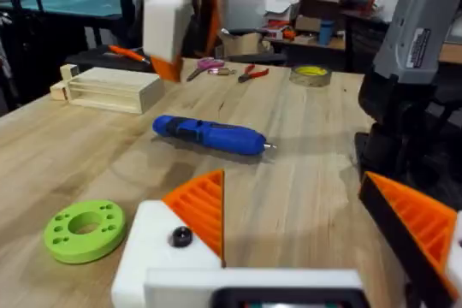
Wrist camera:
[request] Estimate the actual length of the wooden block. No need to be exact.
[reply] 0.21 meters, roughly.
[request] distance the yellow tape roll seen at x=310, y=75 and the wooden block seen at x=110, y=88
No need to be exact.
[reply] Roughly 0.49 meters in a straight line.
